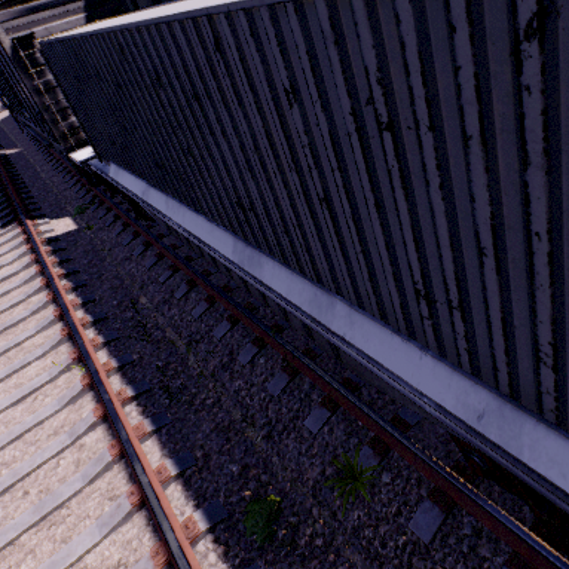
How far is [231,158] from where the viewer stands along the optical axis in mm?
4367

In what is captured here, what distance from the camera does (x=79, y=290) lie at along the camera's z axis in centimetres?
956

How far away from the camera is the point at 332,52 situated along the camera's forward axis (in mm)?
2347

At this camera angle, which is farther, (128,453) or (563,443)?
(128,453)

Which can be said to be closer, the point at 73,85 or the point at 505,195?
the point at 505,195

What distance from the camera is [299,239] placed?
4130 millimetres

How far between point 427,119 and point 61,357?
7.42 m

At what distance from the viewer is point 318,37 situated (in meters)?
2.41

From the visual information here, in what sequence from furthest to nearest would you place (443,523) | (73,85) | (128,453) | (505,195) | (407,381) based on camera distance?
1. (73,85)
2. (128,453)
3. (443,523)
4. (407,381)
5. (505,195)

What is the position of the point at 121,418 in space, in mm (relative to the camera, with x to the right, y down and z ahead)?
(-1919, 1550, 6248)

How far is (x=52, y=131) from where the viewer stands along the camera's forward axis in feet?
39.5

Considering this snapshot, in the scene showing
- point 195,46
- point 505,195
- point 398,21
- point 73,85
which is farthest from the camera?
point 73,85

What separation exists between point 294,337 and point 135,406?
7.14ft

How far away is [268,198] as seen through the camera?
14.0 ft

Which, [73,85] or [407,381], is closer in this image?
[407,381]

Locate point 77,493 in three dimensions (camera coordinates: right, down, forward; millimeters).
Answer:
(-2196, 2215, 5818)

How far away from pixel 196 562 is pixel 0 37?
11388 millimetres

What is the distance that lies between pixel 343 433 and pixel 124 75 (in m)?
4.85

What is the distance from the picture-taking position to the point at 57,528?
5583mm

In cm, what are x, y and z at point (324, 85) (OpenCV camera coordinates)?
(23, -116, 261)

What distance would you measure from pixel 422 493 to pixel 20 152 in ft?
78.0

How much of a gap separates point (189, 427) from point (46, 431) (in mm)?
2065

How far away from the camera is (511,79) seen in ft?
5.37
